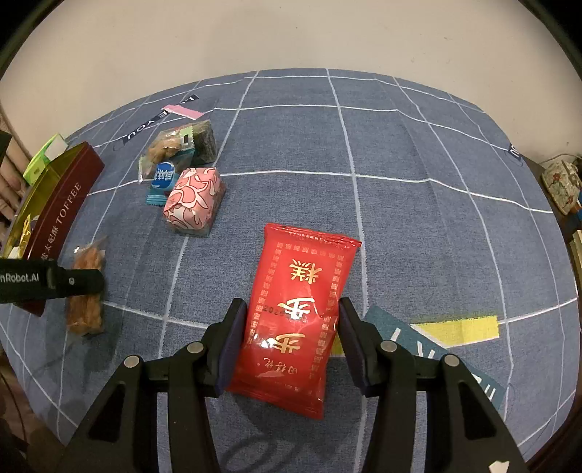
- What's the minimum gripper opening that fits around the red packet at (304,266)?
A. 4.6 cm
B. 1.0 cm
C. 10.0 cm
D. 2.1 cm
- A.
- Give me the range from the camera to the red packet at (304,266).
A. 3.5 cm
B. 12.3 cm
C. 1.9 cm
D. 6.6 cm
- B.
